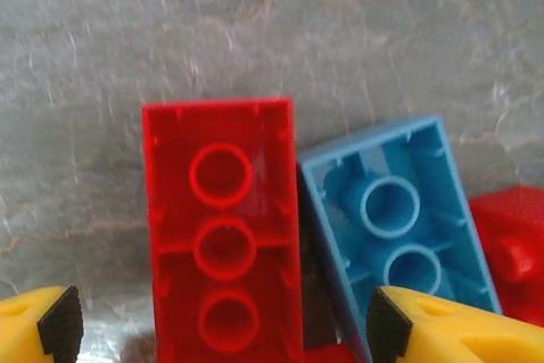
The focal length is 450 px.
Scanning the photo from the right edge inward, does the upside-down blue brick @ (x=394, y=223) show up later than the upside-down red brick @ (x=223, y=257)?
no

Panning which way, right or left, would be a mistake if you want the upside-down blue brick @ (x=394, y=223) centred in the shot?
left

